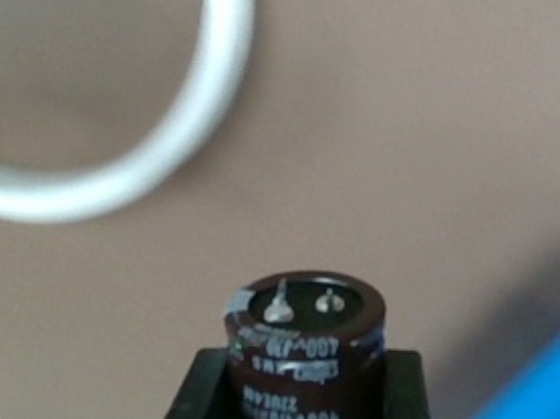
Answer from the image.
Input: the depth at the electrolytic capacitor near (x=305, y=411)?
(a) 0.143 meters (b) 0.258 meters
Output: (a) 0.143 meters
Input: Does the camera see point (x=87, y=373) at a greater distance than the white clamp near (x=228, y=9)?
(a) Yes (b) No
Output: (a) Yes
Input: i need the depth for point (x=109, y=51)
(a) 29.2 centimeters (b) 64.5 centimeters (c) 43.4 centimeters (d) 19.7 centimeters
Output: (a) 29.2 centimeters
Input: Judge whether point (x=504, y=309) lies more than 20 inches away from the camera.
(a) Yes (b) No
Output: (b) No
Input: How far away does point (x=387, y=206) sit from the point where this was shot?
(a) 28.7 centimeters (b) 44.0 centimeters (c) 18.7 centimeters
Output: (a) 28.7 centimeters
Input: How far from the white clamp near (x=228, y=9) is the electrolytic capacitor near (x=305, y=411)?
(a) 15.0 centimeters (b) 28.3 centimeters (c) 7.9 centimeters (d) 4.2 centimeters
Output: (a) 15.0 centimeters
